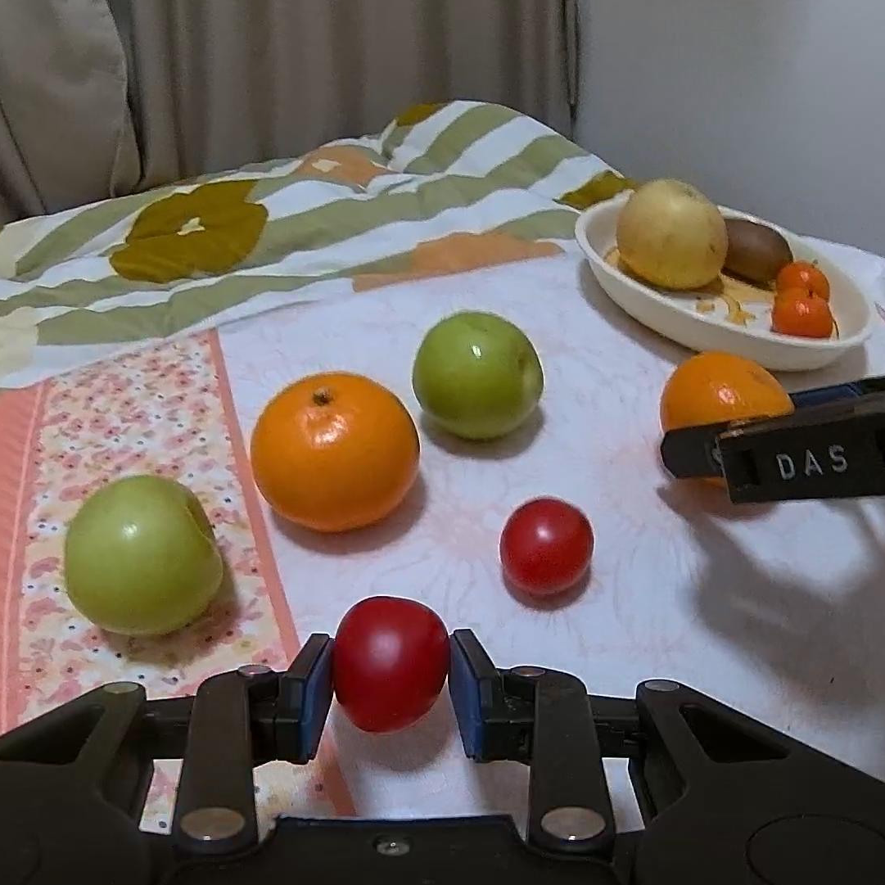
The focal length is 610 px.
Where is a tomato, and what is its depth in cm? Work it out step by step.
Location: (391, 662)
Endpoints: (391, 596), (391, 732)
Size in the image = 732 - 596 = 136 px
Real size ≈ 3.3 cm
Depth = focal length · real size / size in the image = 610 · 3.3 / 136 = 14.8 cm
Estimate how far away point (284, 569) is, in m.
0.22
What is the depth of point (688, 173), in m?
1.02
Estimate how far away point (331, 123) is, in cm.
118.2
